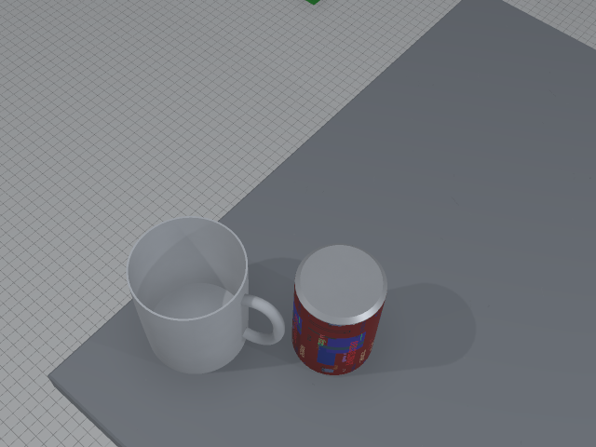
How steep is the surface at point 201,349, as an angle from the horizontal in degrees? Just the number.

89

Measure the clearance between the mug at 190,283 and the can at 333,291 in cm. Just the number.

1.0

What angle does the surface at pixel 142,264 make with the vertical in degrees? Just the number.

1

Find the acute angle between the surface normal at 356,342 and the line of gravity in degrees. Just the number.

90

